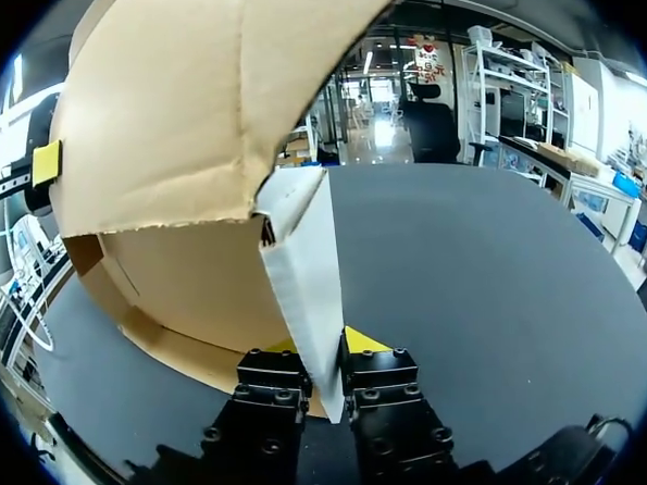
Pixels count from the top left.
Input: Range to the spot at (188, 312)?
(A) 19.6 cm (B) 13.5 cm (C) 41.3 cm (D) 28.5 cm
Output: B
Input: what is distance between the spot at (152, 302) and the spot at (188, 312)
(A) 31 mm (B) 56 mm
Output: B
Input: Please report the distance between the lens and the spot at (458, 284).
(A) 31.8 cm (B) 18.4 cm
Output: B
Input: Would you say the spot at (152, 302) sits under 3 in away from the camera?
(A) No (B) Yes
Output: A
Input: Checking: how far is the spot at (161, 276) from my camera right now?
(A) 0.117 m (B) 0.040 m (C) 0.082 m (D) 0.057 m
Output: A
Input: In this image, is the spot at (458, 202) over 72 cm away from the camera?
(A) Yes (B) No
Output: B
